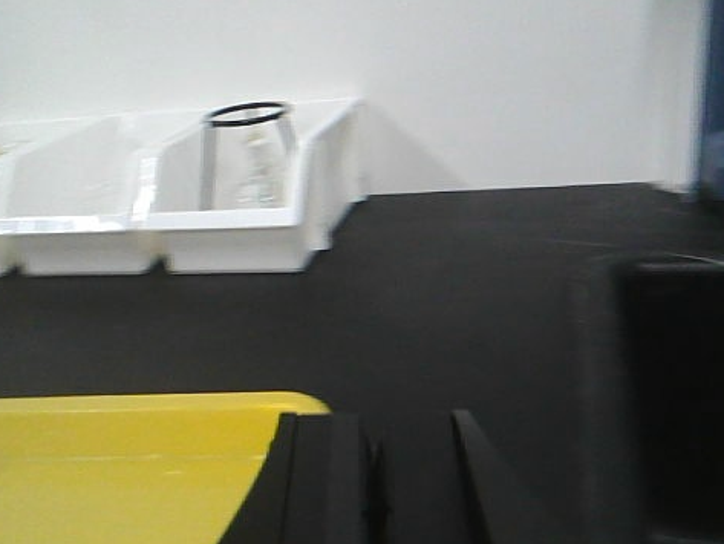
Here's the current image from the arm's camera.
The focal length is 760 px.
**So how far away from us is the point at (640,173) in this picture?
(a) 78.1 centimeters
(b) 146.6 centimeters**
a

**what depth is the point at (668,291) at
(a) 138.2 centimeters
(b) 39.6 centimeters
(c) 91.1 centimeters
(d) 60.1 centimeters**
d

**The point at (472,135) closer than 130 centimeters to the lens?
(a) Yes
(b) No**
a

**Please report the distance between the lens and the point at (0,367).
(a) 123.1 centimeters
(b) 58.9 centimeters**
b

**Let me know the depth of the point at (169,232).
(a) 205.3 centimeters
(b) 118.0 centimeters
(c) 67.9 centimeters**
c

